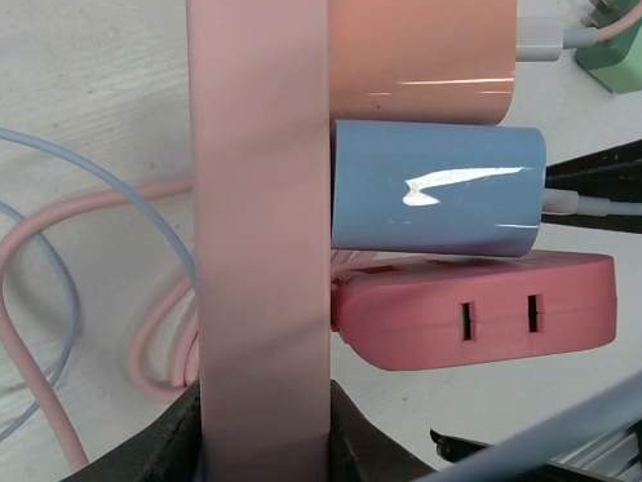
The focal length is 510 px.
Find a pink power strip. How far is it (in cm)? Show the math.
Location: (412, 314)
Opposite edges: (332, 318), (616, 303)
Apparent size = sqrt((616 - 332)^2 + (318 - 303)^2) = 284 px
Physical size: about 5.2 cm
Distance from the camera = focal length * physical size / apparent size = 510 * 5.2 / 284 = 9.3 cm
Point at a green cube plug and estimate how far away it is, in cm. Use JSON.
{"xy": [625, 62], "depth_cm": 29.2}
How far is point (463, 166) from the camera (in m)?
0.096
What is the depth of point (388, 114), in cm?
10.8
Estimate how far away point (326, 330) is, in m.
0.099
